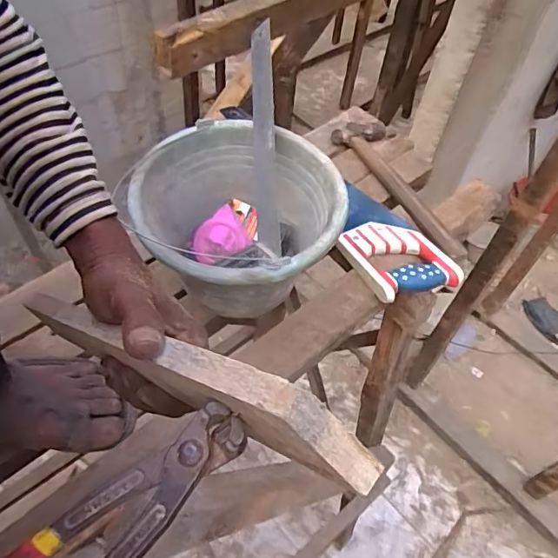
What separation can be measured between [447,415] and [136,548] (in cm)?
211.1

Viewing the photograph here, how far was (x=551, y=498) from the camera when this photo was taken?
6.344 feet

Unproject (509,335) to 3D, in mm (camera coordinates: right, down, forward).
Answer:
(1076, 265, 2386)

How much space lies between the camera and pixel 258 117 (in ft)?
2.117

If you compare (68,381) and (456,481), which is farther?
(456,481)

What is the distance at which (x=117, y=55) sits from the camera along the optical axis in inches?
84.83

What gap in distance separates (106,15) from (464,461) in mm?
2280

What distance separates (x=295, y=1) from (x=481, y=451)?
1.899 m

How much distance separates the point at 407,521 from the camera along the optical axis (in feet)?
6.246

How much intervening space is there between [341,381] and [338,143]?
1.510 m

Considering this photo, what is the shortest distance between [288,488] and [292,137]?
485 millimetres

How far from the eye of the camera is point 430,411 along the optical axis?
2.118 metres

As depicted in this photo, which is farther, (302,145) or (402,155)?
(402,155)

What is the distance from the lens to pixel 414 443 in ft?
6.795

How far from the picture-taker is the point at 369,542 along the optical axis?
73.13 inches

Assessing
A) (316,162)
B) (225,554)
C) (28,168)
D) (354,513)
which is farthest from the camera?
(225,554)

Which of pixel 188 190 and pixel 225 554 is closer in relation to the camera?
pixel 188 190

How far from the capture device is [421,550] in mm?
1846

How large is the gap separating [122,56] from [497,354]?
6.932 ft

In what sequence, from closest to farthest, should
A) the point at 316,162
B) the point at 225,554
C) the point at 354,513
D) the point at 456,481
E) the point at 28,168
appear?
the point at 28,168 → the point at 316,162 → the point at 354,513 → the point at 225,554 → the point at 456,481

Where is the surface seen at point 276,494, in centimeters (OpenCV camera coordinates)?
(-0.3, 29.3, 69.8)

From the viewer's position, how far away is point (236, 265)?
0.530 meters

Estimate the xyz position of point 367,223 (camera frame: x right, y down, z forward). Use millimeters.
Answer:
(128, -80, 741)
